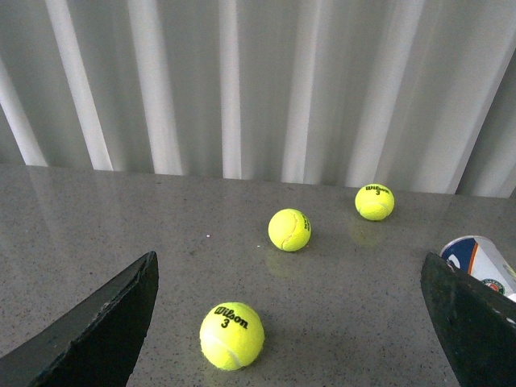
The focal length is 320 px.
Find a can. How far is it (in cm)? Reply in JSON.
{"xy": [480, 261], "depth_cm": 35.4}
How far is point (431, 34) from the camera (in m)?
0.551
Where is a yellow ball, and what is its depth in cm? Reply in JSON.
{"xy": [230, 335], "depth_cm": 32.0}
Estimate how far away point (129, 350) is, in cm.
8.2
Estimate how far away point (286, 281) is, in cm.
46.1
